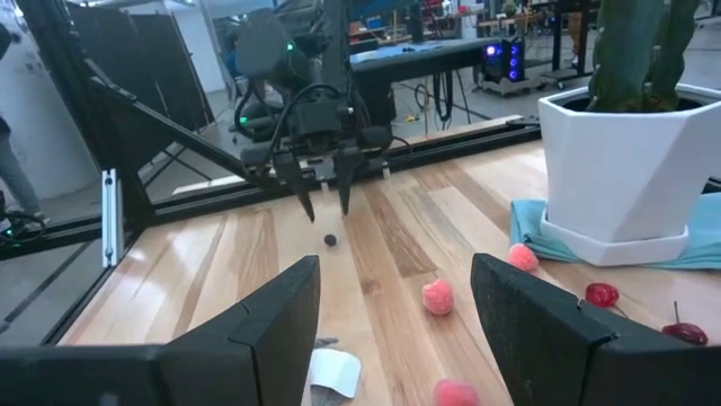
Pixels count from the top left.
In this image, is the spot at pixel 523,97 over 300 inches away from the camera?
No

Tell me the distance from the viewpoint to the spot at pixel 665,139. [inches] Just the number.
10.8

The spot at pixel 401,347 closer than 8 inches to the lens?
No

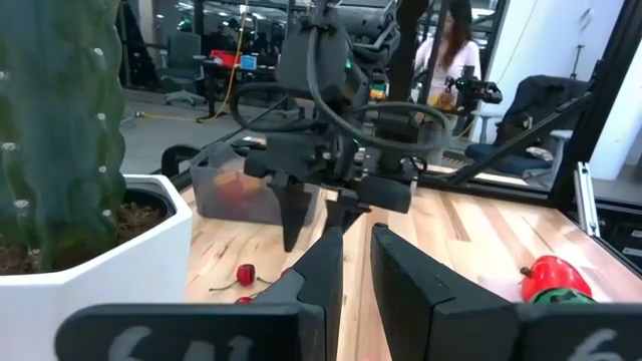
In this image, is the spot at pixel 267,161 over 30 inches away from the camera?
No

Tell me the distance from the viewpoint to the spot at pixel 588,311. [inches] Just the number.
1.4

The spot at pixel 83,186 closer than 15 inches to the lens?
Yes

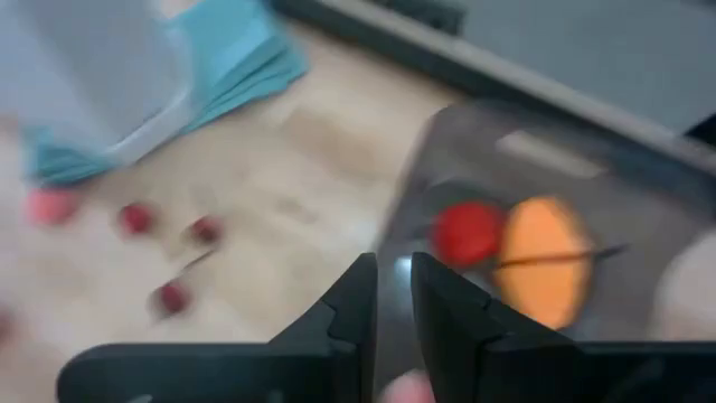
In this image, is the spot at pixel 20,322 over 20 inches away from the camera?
No

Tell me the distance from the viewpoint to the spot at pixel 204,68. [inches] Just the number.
11.7

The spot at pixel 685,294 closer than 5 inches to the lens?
No

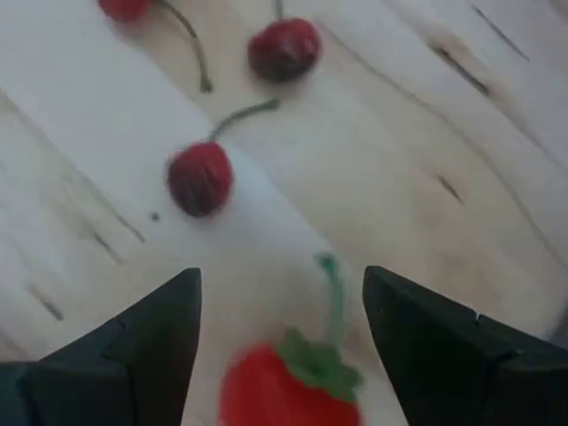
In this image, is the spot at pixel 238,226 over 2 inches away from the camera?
Yes

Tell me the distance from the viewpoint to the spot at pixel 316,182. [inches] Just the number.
5.4

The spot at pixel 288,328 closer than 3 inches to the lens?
No

